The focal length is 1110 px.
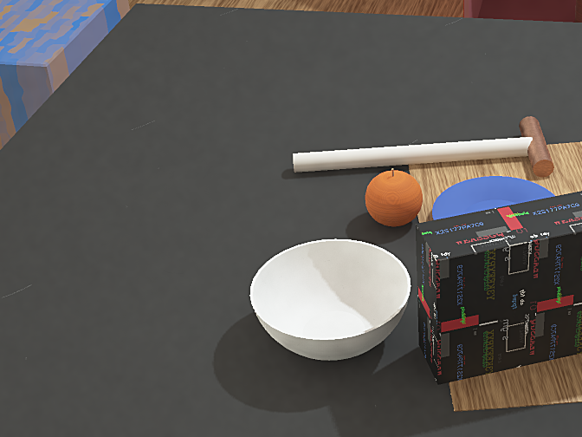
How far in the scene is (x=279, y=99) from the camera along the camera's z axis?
1643 mm

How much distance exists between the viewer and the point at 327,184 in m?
1.443

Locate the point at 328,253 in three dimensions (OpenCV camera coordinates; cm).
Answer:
(4.2, 3.9, 123.5)

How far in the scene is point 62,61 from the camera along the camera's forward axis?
243.4cm

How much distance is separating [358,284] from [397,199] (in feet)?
0.439

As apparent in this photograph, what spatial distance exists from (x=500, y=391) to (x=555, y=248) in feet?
0.521

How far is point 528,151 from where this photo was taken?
56.38 inches

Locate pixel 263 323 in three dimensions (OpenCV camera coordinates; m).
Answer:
(-0.028, 0.107, 1.133)

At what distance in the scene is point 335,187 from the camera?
4.708ft

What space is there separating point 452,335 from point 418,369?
2.96 inches

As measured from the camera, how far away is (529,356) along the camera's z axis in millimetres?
1124

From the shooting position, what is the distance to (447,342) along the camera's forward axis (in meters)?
1.089

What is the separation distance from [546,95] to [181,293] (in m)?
0.633

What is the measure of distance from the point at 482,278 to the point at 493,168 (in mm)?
411

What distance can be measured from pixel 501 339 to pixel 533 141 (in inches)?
16.22

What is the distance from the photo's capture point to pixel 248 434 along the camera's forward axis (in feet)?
3.570

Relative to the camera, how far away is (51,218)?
143.5cm

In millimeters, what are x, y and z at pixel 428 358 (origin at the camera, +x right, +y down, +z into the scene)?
(141, 144, 1139)
